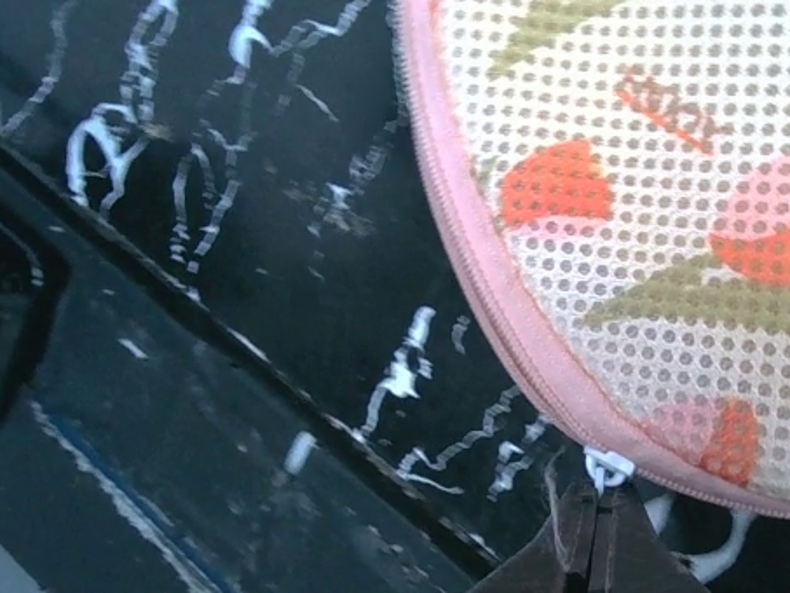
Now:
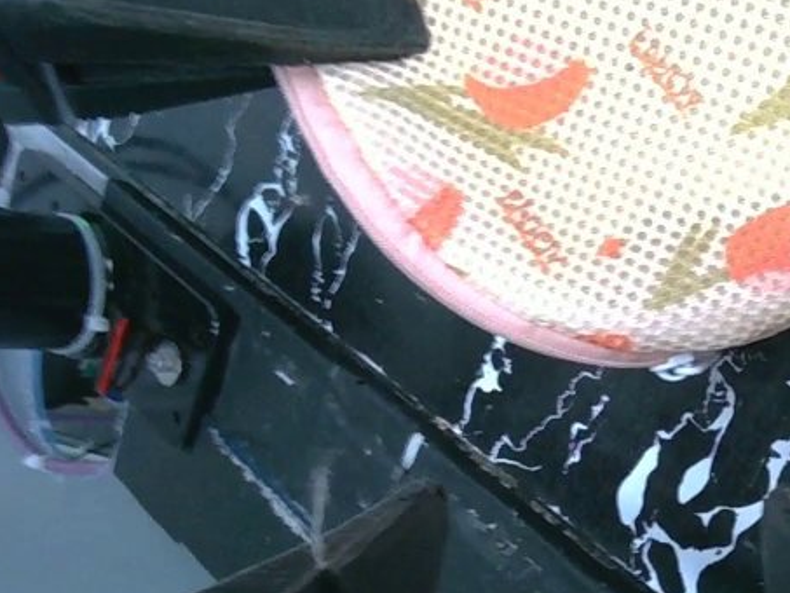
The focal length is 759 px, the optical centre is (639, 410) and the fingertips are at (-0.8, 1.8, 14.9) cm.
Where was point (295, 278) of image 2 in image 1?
[149, 229]
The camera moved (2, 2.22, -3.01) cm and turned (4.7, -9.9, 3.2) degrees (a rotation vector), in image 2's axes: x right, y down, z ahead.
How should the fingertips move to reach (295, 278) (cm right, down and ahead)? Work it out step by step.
Match in image 1: (149, 229)
Lens distortion: small
With the camera's turn undone = (149, 229) rotated by (-4.7, 9.9, -3.2) degrees = (316, 328)
Shift in y = 328 - 278 = 50 px
Pixels from centre = 328 - 410 = -82 px
Depth = (focal length · move down - pixels from centre · move ahead) / shift = (759 · 2.22 - (-82) · (-3.01)) / 50 = (1684.98 - 246.82) / 50 = 1438.16 / 50 = 28.8 cm
Right of the camera = (x - centre x) · depth / focal length = (295 - 639) · 28.8 / 759 = -13.1 cm
Down from the camera = (y - centre y) · depth / focal length = (278 - 410) · 28.8 / 759 = -5.0 cm
From the fingertips = (right, down, depth) - fingertips = (-13.1, -5.0, 28.8) - (-0.8, 1.8, 14.9) = (-12.3, -6.8, 13.9) cm
Between the fingers? no
